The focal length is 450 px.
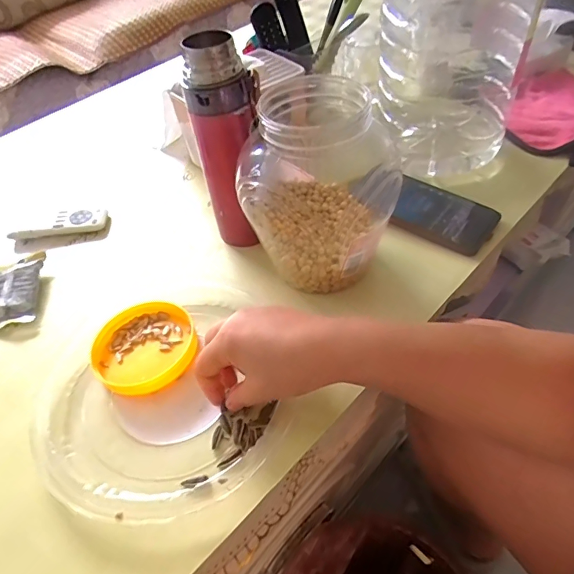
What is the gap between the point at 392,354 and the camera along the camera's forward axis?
1.045 feet

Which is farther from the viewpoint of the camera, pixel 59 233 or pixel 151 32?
pixel 151 32

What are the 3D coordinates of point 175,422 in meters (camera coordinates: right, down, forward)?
(-0.097, 0.118, 0.386)

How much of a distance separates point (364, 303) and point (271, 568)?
0.338 m

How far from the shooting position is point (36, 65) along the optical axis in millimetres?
1149

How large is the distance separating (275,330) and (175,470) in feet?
0.476

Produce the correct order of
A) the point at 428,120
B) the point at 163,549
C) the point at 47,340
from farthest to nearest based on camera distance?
the point at 428,120
the point at 47,340
the point at 163,549

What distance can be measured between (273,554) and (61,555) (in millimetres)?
286

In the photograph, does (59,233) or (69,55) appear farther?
(69,55)

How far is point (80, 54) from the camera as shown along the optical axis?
126.2cm

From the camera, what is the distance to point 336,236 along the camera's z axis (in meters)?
0.461

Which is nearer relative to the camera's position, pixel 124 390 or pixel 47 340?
pixel 124 390

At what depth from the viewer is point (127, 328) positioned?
0.450 m

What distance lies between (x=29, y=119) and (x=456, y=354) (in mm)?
1267

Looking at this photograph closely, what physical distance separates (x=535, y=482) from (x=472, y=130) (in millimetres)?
437

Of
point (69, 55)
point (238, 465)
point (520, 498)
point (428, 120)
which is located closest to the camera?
point (238, 465)

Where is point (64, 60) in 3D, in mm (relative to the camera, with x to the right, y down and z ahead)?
(-630, -643, 1260)

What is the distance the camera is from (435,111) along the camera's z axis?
2.055 feet

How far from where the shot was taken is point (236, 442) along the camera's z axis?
36.7cm

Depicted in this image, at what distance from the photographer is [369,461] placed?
62.4 centimetres

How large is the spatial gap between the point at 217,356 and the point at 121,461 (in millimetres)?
127

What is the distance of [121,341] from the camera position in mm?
442

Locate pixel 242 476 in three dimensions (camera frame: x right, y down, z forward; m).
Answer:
(-0.034, 0.145, 0.340)
